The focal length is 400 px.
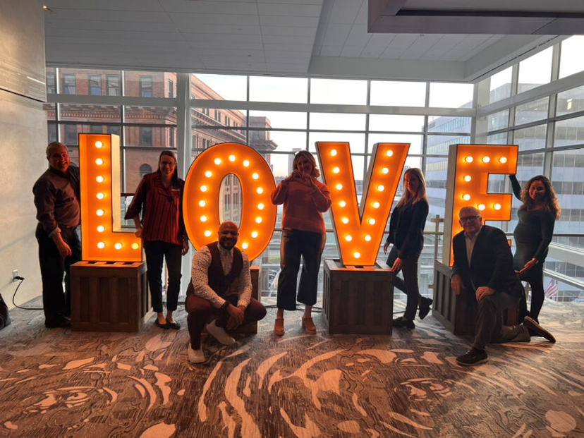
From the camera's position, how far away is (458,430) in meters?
2.34

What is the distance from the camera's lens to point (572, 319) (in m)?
4.35

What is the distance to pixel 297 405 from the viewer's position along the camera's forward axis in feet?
8.40

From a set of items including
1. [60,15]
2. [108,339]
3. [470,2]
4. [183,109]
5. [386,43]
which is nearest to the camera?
[470,2]

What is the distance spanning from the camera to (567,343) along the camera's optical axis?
12.1 ft

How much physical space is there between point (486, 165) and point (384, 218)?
111 centimetres

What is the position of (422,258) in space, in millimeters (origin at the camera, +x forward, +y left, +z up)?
(10305, -3365, -1016)

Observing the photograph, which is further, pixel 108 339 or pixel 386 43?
pixel 386 43

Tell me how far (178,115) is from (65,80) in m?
2.66

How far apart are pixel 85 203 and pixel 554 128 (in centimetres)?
774

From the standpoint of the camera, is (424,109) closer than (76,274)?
No

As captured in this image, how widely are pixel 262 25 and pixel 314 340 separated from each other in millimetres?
4222

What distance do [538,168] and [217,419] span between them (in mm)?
7872

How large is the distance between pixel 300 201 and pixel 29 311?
123 inches

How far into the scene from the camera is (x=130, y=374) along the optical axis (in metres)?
2.91

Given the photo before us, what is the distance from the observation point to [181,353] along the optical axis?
3254 mm

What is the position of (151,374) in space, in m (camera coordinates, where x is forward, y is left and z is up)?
(2.91, 1.02, -1.13)

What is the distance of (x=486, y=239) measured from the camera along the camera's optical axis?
11.0ft

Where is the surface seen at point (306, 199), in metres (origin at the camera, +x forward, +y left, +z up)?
(3.66, -0.13, 0.17)

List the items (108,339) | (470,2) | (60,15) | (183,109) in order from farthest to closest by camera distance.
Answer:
(183,109) → (60,15) → (108,339) → (470,2)

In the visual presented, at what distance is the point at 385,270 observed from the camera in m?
3.74

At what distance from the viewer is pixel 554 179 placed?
24.3ft

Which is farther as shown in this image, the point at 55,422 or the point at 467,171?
the point at 467,171
